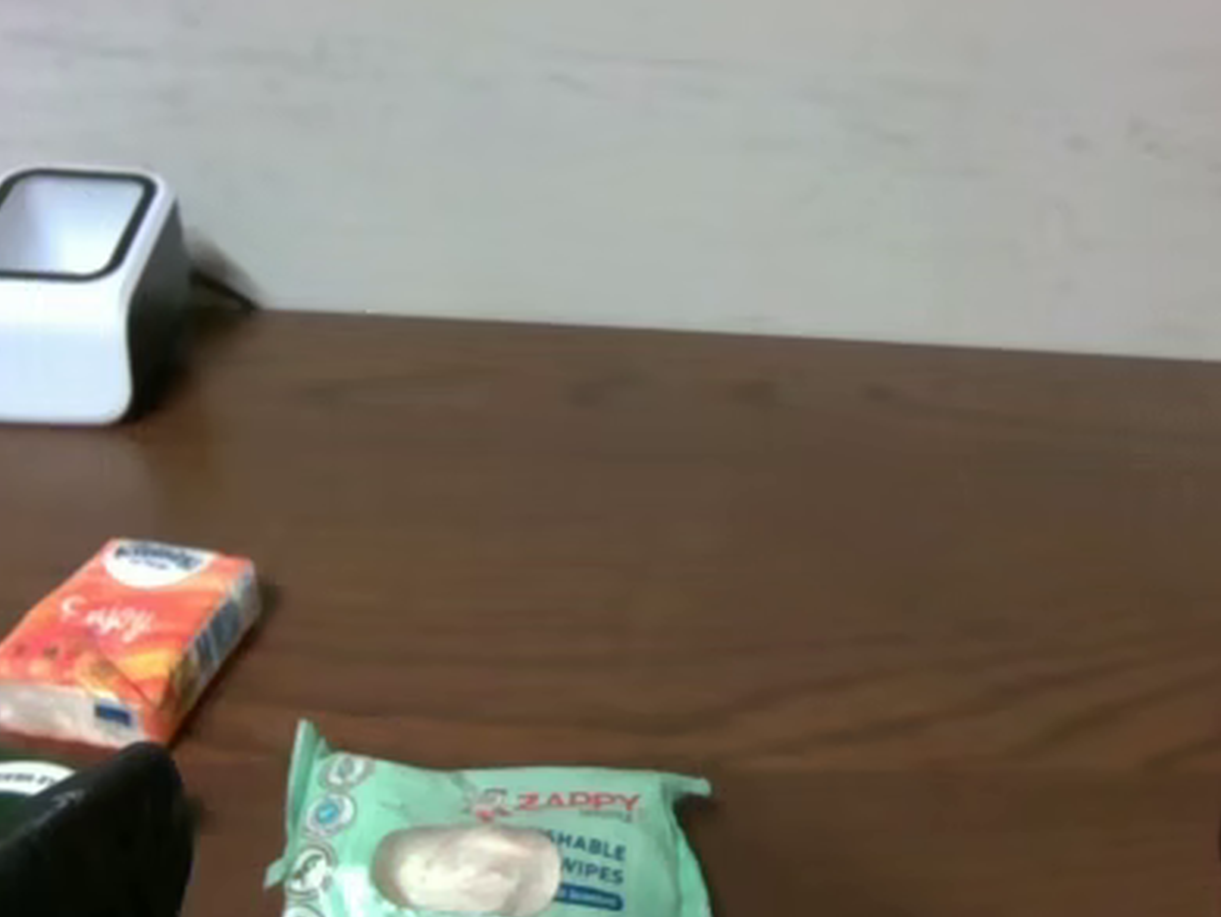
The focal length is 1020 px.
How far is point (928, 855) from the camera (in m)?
0.295
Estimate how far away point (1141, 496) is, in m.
0.486
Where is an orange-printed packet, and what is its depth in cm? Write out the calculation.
Position in the image: (98, 671)
Edges: (52, 736), (183, 549)
Size in pixels = √((183 - 52)² + (736 - 549)²) = 228 px
Actual size ≈ 7.0 cm
Depth = focal length × actual size / size in pixels = 1020 × 7.0 / 228 = 31.3 cm
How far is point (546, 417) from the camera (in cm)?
50.3
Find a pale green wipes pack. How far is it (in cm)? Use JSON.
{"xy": [496, 896], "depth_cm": 23.4}
